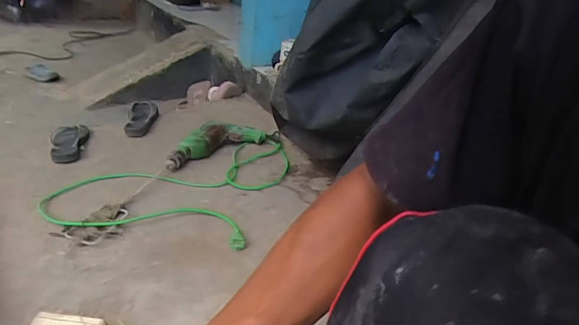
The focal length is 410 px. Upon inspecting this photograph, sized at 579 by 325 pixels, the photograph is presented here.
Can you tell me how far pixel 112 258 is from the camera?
0.76 m

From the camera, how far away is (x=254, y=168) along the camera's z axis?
1.08 metres

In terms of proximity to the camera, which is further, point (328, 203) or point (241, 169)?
point (241, 169)

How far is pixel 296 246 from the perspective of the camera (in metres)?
0.34

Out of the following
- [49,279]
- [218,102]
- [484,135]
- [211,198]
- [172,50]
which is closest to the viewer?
[484,135]

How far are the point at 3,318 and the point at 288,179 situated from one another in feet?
2.09

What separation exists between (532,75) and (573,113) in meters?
0.03

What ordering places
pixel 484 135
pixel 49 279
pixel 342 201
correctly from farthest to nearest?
pixel 49 279 → pixel 342 201 → pixel 484 135

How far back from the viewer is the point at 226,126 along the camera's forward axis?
1.13 meters

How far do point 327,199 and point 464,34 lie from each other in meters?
0.37

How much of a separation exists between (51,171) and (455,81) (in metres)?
1.01

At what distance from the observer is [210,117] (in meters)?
1.37

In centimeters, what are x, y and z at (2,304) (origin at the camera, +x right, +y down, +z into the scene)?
(-46.5, 22.9, 65.7)

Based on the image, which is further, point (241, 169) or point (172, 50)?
point (172, 50)

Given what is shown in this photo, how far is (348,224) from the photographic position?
349 mm

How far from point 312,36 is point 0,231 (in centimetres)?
72.3

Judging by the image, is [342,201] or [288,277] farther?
[342,201]

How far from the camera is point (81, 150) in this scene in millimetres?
1082

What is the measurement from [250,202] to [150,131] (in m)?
0.47

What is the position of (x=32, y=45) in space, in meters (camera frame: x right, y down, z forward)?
(-1.238, -0.564, 1.959)

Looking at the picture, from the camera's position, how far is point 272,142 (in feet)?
3.83

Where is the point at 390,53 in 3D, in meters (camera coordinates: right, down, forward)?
(0.178, -0.194, 0.720)

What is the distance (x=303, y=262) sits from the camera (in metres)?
0.34
